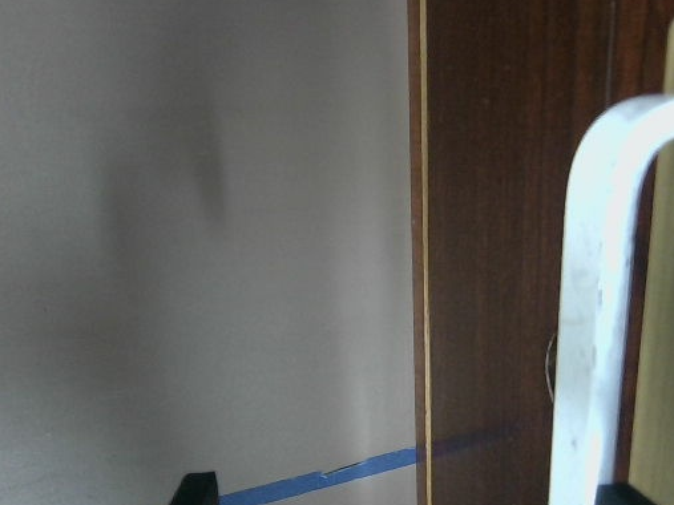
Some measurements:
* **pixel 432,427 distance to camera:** 285 millimeters
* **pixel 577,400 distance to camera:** 133 millimeters
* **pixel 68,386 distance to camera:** 243 millimeters
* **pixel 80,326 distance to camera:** 239 millimeters
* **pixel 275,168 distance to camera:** 251 millimeters
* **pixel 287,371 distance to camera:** 274 millimeters
